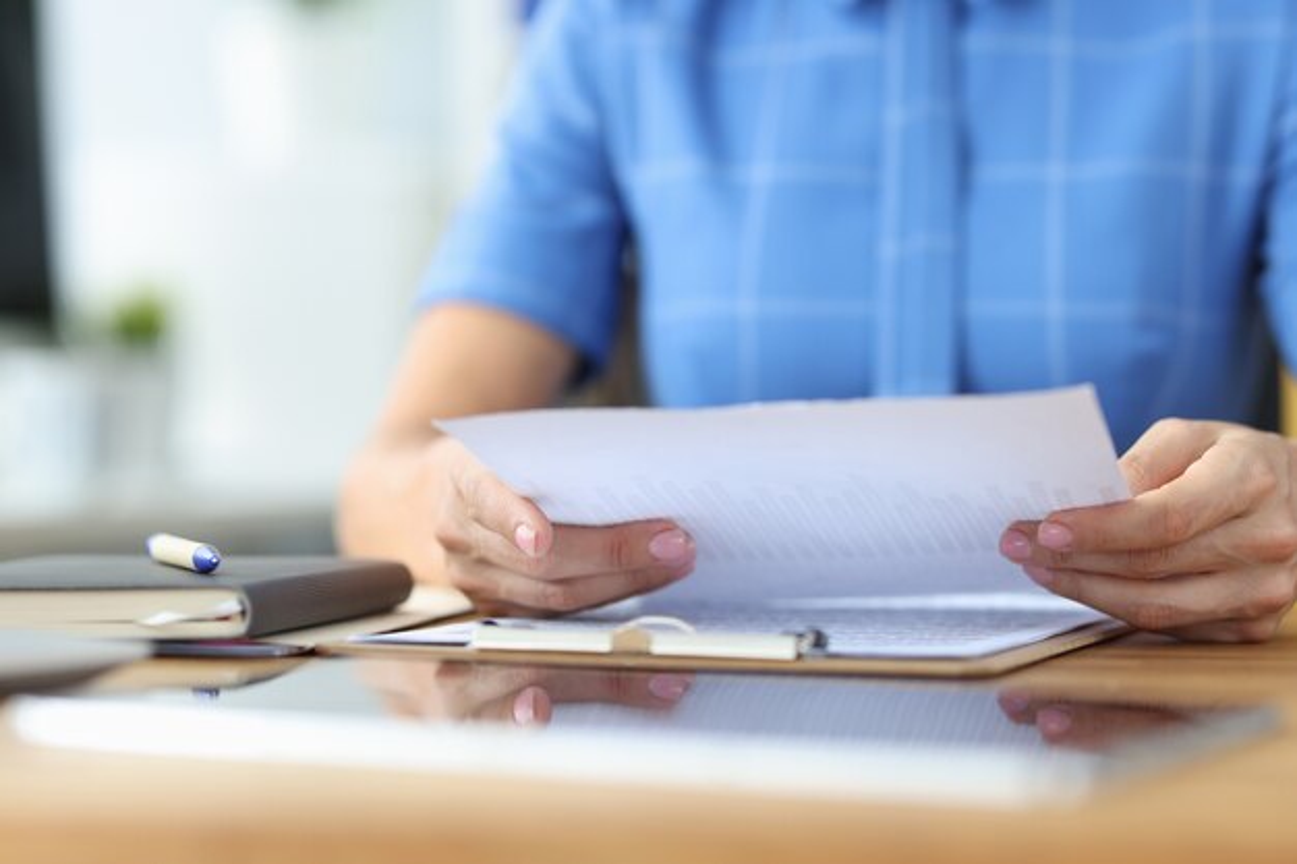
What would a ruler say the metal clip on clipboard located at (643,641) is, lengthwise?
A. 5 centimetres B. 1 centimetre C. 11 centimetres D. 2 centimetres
C
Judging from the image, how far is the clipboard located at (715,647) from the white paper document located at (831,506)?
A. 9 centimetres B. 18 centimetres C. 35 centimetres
A
